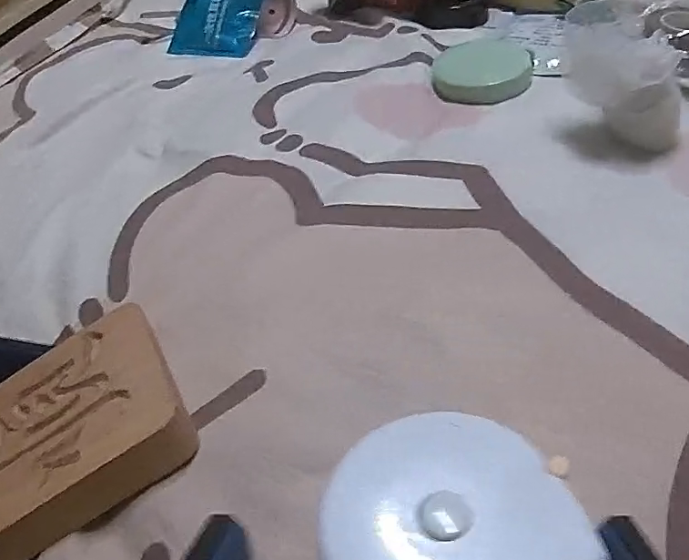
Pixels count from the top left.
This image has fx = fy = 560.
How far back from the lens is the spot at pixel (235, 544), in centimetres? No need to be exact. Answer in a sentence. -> In this image, the depth of the spot at pixel (235, 544) is roughly 11 centimetres.
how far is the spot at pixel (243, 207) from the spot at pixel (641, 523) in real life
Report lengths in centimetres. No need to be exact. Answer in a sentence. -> The estimated distance from the spot at pixel (243, 207) to the spot at pixel (641, 523) is 17 centimetres.
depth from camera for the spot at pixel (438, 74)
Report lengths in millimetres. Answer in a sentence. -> The range from the camera to the spot at pixel (438, 74) is 260 millimetres.
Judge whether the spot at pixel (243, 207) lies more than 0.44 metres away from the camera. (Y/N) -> N
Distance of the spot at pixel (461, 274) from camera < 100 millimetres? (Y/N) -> N
